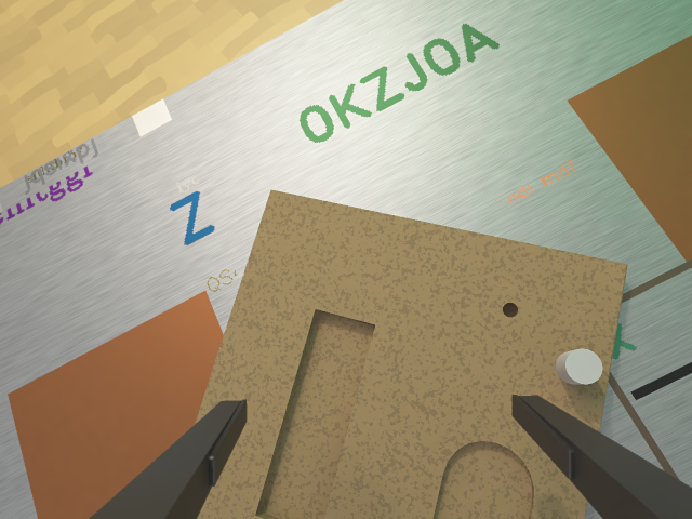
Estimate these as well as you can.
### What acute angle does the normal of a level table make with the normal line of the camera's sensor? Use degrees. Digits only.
17

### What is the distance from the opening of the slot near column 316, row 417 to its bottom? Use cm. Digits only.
0.6

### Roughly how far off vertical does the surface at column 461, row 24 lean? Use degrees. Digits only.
90

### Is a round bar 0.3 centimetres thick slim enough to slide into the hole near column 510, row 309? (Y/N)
Y

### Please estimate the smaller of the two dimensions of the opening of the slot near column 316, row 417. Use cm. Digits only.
2.5

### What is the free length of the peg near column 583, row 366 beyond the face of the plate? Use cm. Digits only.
1.4

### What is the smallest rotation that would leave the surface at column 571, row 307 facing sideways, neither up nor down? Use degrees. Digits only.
90

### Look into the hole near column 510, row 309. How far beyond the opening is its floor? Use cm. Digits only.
0.7

